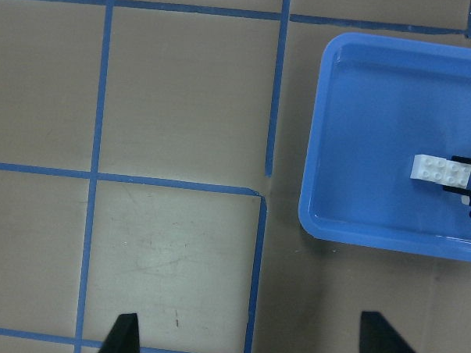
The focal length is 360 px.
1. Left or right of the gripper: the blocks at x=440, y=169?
right
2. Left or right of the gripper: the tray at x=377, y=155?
right
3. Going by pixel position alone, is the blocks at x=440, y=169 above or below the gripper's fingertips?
above
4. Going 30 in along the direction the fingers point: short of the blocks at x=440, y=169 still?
no
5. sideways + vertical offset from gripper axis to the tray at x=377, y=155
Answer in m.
right by 0.197, up by 0.065
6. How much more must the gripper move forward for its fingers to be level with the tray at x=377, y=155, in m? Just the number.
0.337
